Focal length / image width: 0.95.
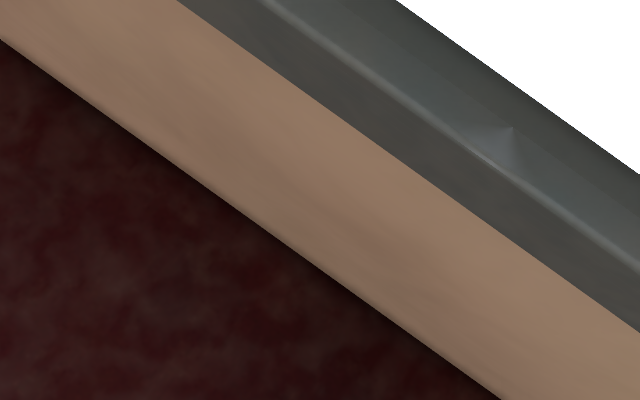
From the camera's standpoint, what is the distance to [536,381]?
1.714ft

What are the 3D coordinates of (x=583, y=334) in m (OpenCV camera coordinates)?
(0.156, 0.079, 0.361)

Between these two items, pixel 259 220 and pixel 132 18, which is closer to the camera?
pixel 132 18

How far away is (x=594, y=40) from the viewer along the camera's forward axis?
0.494ft

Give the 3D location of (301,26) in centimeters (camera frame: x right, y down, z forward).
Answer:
(-0.5, -5.1, 17.8)

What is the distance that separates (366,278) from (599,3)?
461 millimetres

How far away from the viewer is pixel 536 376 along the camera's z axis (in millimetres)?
508

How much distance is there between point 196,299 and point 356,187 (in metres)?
0.34

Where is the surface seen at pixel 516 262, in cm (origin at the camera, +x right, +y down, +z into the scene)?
(10.6, 3.4, 33.1)

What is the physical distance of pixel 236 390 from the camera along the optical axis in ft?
2.12

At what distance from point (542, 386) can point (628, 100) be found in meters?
0.42

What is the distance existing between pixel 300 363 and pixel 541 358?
285 mm

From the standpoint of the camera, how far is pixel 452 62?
0.598 feet

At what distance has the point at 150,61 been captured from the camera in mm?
424

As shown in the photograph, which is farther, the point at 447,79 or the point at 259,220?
the point at 259,220

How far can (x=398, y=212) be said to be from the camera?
377 mm

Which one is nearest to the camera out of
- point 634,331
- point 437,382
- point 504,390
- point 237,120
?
point 634,331

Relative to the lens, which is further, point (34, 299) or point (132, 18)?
point (34, 299)

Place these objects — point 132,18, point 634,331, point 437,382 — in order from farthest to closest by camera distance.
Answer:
point 437,382 → point 132,18 → point 634,331

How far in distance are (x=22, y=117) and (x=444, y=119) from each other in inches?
24.43

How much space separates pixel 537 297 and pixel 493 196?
18.7 cm

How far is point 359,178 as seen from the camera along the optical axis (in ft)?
1.21

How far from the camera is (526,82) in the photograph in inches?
7.07
